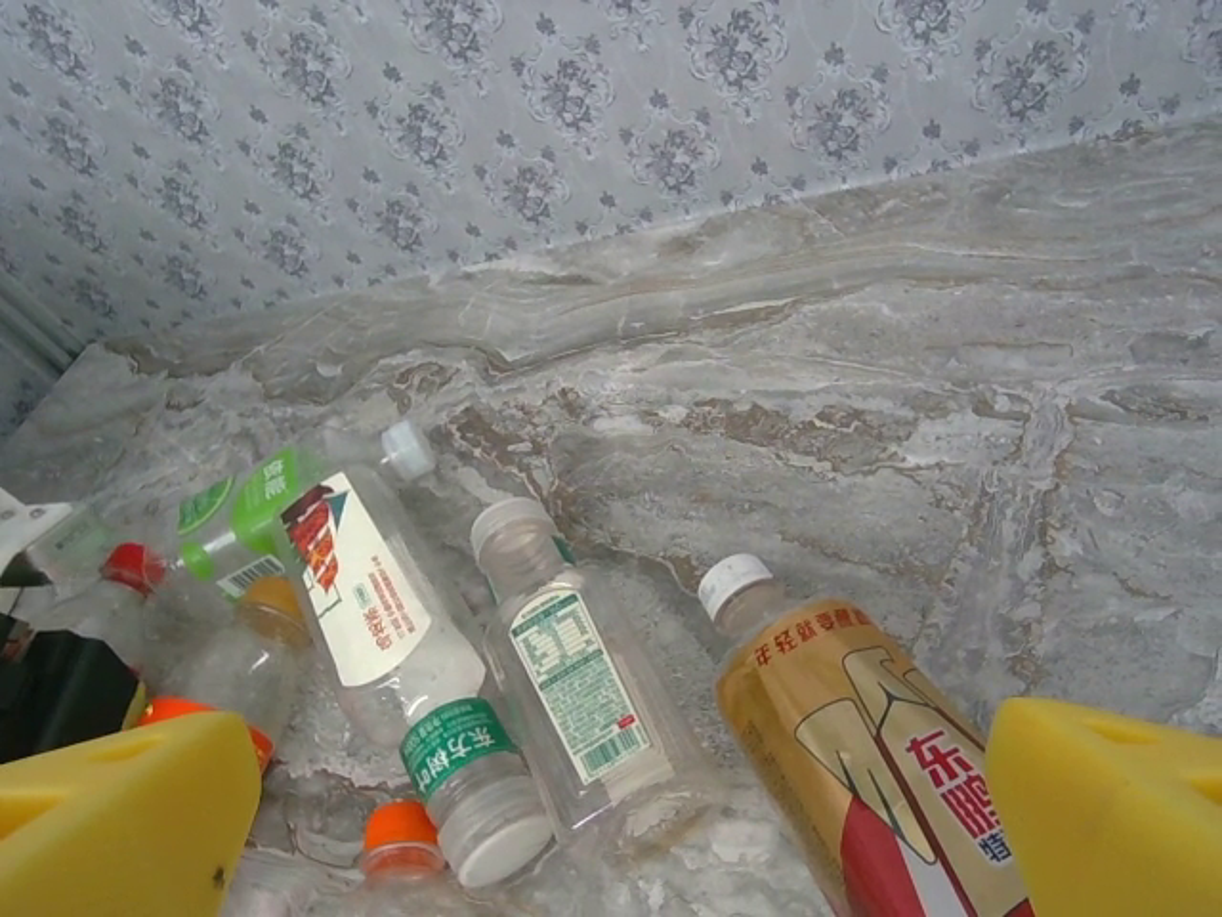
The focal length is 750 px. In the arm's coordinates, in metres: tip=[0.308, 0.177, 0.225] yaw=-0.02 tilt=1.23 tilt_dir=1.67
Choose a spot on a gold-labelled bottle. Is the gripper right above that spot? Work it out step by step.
Gold-labelled bottle: at (869, 746)
Where the gripper would land: below the image
Offset right in the image ≈ 0.030 m
Offset up in the image ≈ 0.051 m
Image right, in the arm's axes = (cos(yaw), sin(yaw)) = (cos(-0.02), sin(-0.02)) = (1.000, -0.020)
Image up, in the arm's axes = (-sin(yaw), cos(yaw)) = (0.020, 1.000)
Move = offset right * image right + offset up * image up = 0.030 * (1.000, -0.020) + 0.051 * (0.020, 1.000) = (0.031, 0.050) m
New position = tip + move = (0.308, 0.177) + (0.031, 0.050) = (0.339, 0.227) m
Distance to move = sqrt(0.031^2 + 0.050^2) = 0.059 m
Lined up (within 0.02 m)? 0.059 >= 0.02, so no
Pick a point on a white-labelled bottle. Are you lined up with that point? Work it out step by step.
White-labelled bottle: at (373, 621)
Where the gripper would land: below the image
Offset right in the image ≈ -0.153 m
Offset up in the image ≈ 0.127 m
Image right, in the arm's axes = (cos(yaw), sin(yaw)) = (cos(-0.02), sin(-0.02)) = (1.000, -0.020)
Image up, in the arm's axes = (-sin(yaw), cos(yaw)) = (0.020, 1.000)
Move = offset right * image right + offset up * image up = -0.153 * (1.000, -0.020) + 0.127 * (0.020, 1.000) = (-0.150, 0.130) m
New position = tip + move = (0.308, 0.177) + (-0.150, 0.130) = (0.158, 0.307) m
Distance to move = sqrt((-0.150)^2 + 0.130^2) = 0.198 m
Lined up (within 0.02 m)? 0.198 >= 0.02, so no
